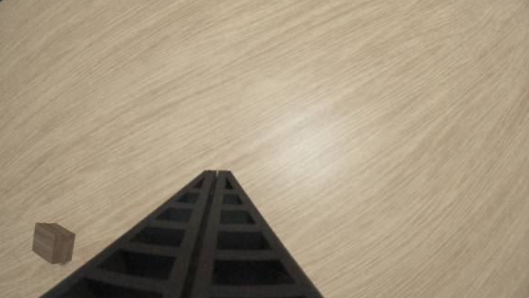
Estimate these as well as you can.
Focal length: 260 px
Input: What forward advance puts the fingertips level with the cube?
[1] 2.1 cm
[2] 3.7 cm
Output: 2
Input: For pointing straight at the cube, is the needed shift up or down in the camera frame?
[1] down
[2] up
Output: 1
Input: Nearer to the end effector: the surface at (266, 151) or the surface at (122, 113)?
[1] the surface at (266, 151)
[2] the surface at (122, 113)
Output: 1
